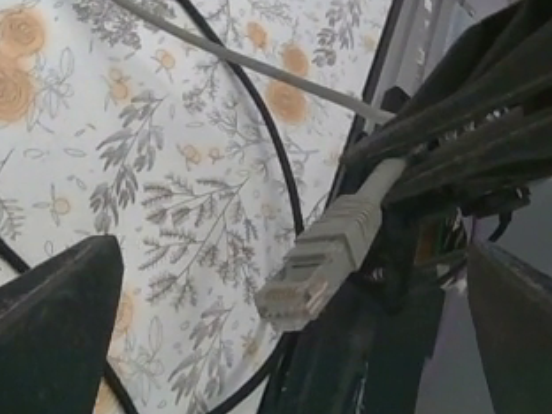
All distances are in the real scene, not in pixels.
The Euclidean distance from point x=450, y=78 to point x=292, y=55 measures 13.8 inches.
Point x=204, y=107 sits 18.9 inches from the camera.
Point x=503, y=41 has a depth from the camera of 7.9 inches.
Point x=519, y=214 sits 27.3 inches from the camera.
Depth-wise, point x=292, y=55 exceeds point x=110, y=183 by 5.3 inches.
Straight-line distance, point x=503, y=41 to point x=519, y=214: 20.8 inches.
